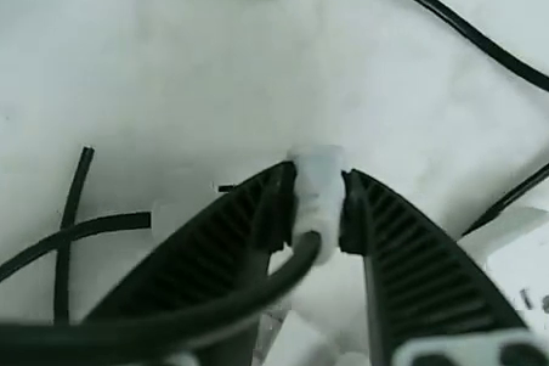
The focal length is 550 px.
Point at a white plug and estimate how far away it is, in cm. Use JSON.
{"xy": [316, 195], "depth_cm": 12.6}
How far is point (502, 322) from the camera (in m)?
0.09
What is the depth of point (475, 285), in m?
0.09
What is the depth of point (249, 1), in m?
0.20
